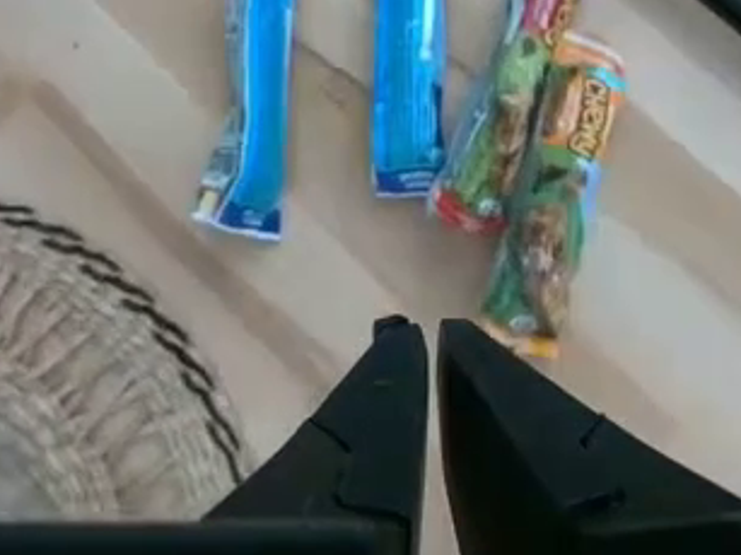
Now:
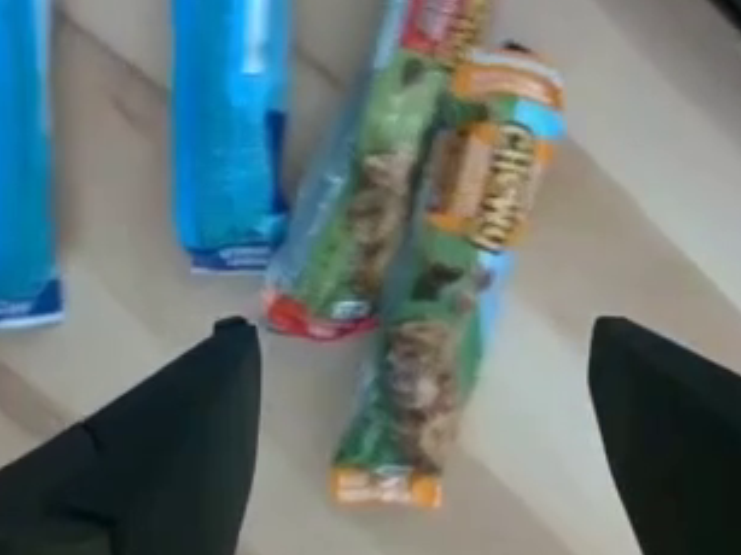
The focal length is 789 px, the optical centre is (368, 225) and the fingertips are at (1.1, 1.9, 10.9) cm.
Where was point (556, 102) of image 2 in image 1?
[620, 74]
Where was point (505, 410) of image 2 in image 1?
[602, 297]
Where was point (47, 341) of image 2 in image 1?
[268, 257]
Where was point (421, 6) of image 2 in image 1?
[533, 6]
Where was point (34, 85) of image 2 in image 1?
[282, 75]
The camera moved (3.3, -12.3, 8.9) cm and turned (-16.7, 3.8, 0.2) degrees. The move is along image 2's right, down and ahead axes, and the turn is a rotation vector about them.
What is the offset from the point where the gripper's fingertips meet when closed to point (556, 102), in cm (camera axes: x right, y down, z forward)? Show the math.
Match in image 1: (620, 74)
Lens distortion: small
Corrected for the turn = (620, 74) rotated by (16.7, -3.8, -0.2) degrees = (586, -181)
Parallax in y = -181 - 102 = -283 px
Pixels from centre = -181 - 225 = -406 px
Depth = (focal length · move down - pixels from centre · move ahead) / parallax = (789 · (-12.3) - (-406) · 8.9) / (-283) = (-9704.7 - (-3613.4)) / (-283) = -6091.3 / (-283) = 21.5 cm
Right of the camera = (x - centre x) · depth / focal length = (556 - 368) · 21.5 / 789 = 5.1 cm
Down from the camera = (y - centre y) · depth / focal length = (102 - 225) · 21.5 / 789 = -3.4 cm
From the fingertips = (right, down, depth) - fingertips = (5.1, -3.4, 21.5) - (1.1, 1.9, 10.9) = (4.0, -5.3, 10.6) cm
Between the fingers? no
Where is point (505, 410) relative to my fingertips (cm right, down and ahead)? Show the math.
Match in image 1: (602, 297)
Lens distortion: small
Corrected for the turn = (602, 297) rotated by (16.7, -3.8, -0.2) degrees = (549, 65)
Parallax in y = 65 - 410 = -345 px
Pixels from centre = 65 - 225 = -160 px
Depth = (focal length · move down - pixels from centre · move ahead) / parallax = (789 · (-12.3) - (-160) · 8.9) / (-345) = (-9704.7 - (-1424)) / (-345) = -8280.7 / (-345) = 24.0 cm
Right of the camera = (x - centre x) · depth / focal length = (505 - 368) · 24.0 / 789 = 4.2 cm
Down from the camera = (y - centre y) · depth / focal length = (410 - 225) · 24.0 / 789 = 5.6 cm
From the fingertips = (right, down, depth) - fingertips = (4.2, 5.6, 24.0) - (1.1, 1.9, 10.9) = (3.1, 3.7, 13.1) cm
Between the fingers? no
